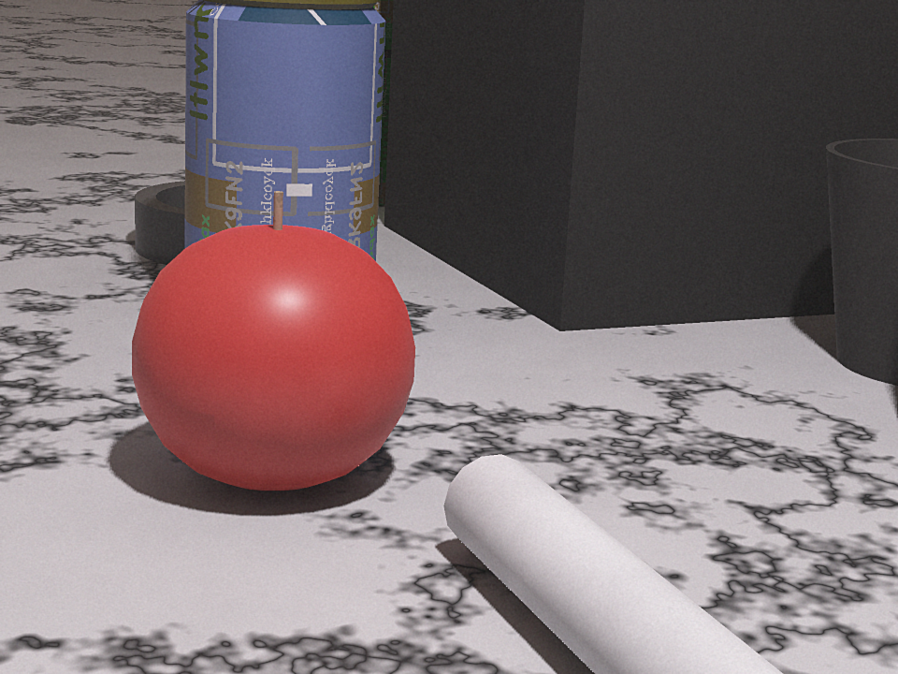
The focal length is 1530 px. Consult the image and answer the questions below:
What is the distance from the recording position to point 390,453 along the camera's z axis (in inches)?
17.95

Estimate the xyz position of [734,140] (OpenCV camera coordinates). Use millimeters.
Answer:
(113, -78, 605)

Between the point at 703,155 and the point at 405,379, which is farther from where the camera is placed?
the point at 703,155

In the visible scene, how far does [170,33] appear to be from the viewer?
1.76 metres

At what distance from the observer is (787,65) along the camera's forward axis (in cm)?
60.5

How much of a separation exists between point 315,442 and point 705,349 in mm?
233

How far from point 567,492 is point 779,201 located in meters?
0.24

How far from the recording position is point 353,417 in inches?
15.59

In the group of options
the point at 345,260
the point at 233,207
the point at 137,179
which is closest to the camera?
the point at 345,260

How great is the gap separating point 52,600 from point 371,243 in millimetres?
260

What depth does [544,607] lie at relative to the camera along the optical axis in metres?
0.33

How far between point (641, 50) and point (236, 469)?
26.3 cm

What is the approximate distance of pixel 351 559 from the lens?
0.38 m

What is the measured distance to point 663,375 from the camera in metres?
0.55

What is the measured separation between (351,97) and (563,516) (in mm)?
250

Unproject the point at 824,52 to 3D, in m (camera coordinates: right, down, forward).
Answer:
(0.150, -0.113, 0.610)

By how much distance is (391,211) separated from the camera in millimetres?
764

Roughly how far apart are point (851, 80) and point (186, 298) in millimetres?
336

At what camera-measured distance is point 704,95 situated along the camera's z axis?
59.4cm

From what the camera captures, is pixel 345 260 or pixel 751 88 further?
pixel 751 88

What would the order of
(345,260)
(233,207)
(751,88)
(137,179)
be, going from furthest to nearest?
(137,179) → (751,88) → (233,207) → (345,260)

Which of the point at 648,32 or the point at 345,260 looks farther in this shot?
the point at 648,32

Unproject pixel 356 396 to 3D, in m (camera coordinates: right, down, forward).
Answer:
(-0.024, 0.015, 0.394)
